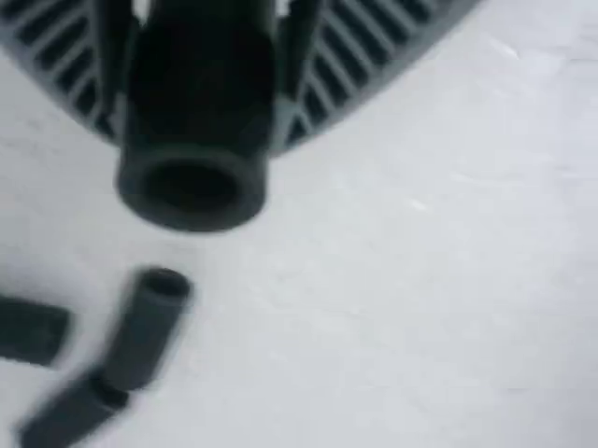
Input: distance from camera to the spot at (415,330)? (in cm) Answer in a sentence.
Output: The camera is 22.2 centimetres from the spot at (415,330).
Input: distance from camera to the spot at (65,403)? (in cm) Answer in a sentence.
Output: The camera is 20.7 centimetres from the spot at (65,403).
Input: distance from camera to the spot at (16,431)? (in cm) Answer in a sentence.
Output: The camera is 20.2 centimetres from the spot at (16,431).
Input: distance from camera to the spot at (474,365)? (in cm) Answer in a sentence.
Output: The camera is 21.2 centimetres from the spot at (474,365).
